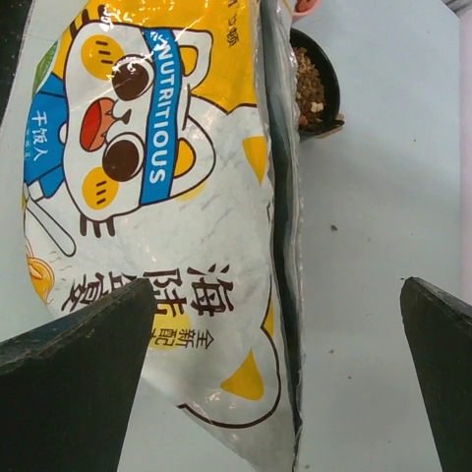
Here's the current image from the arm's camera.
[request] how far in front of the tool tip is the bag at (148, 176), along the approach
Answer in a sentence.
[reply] I'd say 8 centimetres.
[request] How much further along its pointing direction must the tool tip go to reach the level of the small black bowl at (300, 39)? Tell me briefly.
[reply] About 42 centimetres along the axis.
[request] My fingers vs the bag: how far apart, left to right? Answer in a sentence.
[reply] I'd say 6 centimetres to the left.
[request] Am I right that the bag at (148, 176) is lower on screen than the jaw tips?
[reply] No.
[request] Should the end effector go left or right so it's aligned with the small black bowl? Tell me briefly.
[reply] Right for the small black bowl.
